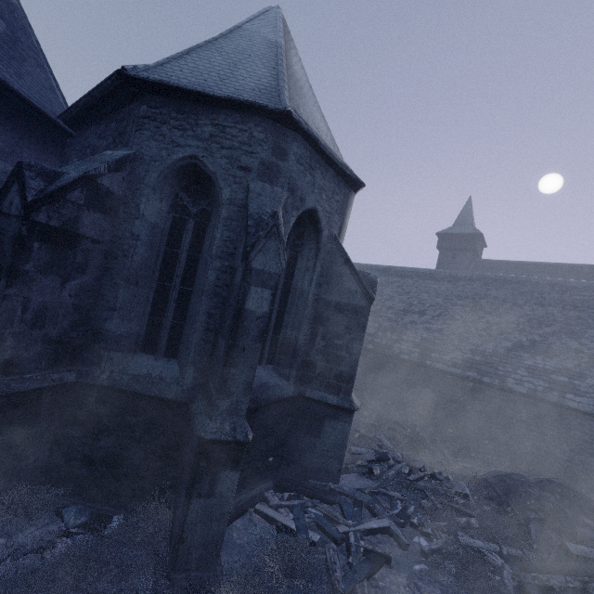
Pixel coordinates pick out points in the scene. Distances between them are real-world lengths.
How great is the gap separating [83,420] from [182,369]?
168 centimetres

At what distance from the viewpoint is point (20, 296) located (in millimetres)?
4055

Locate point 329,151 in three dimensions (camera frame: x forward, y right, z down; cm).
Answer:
(617, 68, -302)

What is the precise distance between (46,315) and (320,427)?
5.63 meters

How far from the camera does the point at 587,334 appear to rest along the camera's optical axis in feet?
44.4

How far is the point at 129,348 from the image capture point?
535cm

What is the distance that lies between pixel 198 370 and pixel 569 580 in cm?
780

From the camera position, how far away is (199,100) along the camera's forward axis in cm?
518

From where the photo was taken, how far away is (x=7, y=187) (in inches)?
157

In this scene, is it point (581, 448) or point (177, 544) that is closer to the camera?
point (177, 544)

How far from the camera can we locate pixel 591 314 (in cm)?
1446

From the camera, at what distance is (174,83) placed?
16.6 ft

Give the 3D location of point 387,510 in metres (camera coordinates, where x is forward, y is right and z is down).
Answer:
(6.84, 2.08, 4.90)

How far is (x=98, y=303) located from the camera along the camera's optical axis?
16.8 ft

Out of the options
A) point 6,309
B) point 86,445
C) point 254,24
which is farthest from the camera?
point 254,24

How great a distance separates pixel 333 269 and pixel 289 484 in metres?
5.07

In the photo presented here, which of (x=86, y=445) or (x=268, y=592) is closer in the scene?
(x=268, y=592)

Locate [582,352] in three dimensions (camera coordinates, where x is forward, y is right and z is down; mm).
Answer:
(12898, 12395, 2398)

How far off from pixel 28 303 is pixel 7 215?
1.19 meters

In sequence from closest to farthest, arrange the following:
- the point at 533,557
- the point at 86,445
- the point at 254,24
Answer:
1. the point at 86,445
2. the point at 533,557
3. the point at 254,24

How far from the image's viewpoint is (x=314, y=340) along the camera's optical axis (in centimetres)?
716

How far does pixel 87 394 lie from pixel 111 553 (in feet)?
7.39
